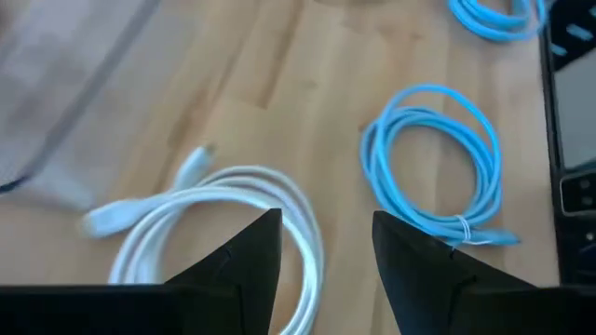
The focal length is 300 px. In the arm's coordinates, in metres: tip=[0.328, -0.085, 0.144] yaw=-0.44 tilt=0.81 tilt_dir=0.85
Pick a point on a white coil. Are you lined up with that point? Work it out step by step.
White coil: at (219, 219)
Where the gripper would land if it went straight down: (264, 266)
Error right in the picture ≈ -0.037 m
Error up in the picture ≈ 0.034 m
Picture right, in the arm's axes = (cos(yaw), sin(yaw)) = (cos(-0.44), sin(-0.44)) = (0.905, -0.426)
Picture up, in the arm's axes = (-sin(yaw), cos(yaw)) = (0.426, 0.905)
Move = error right × picture right + error up × picture up = -0.037 × (0.905, -0.426) + 0.034 × (0.426, 0.905) = (-0.019, 0.047) m
Goal = tip + move = (0.328, -0.085) + (-0.019, 0.047) = (0.309, -0.038) m
Distance to move = √((-0.019)² + 0.047²) = 0.051 m
Lined up (within 0.02 m)? 0.051 ≥ 0.02, so no
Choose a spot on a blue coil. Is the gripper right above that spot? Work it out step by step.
Blue coil: at (433, 163)
Where the gripper would land if it went straight down: (264, 266)
Error right in the picture ≈ 0.165 m
Error up in the picture ≈ 0.104 m
Picture right, in the arm's axes = (cos(yaw), sin(yaw)) = (cos(-0.44), sin(-0.44)) = (0.905, -0.426)
Picture up, in the arm's axes = (-sin(yaw), cos(yaw)) = (0.426, 0.905)
Move = error right × picture right + error up × picture up = 0.165 × (0.905, -0.426) + 0.104 × (0.426, 0.905) = (0.194, 0.024) m
Goal = tip + move = (0.328, -0.085) + (0.194, 0.024) = (0.522, -0.061) m
Distance to move = √(0.194² + 0.024²) = 0.195 m
Lined up (within 0.02 m)? 0.195 ≥ 0.02, so no
